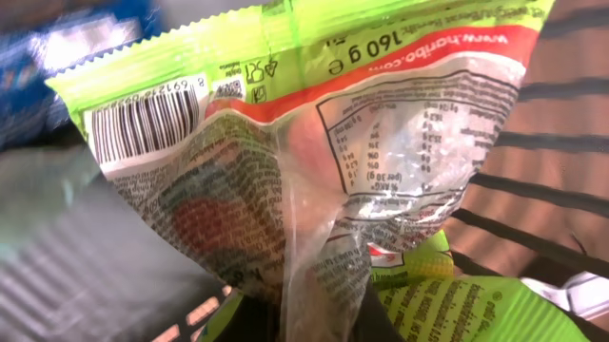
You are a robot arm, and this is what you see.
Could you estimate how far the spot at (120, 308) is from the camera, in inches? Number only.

9.8

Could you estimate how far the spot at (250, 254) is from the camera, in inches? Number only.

3.0

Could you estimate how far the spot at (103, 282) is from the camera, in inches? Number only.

9.6

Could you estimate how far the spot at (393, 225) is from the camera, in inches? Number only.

3.2

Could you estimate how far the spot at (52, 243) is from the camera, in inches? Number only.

9.0

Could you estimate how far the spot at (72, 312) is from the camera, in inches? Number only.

9.3

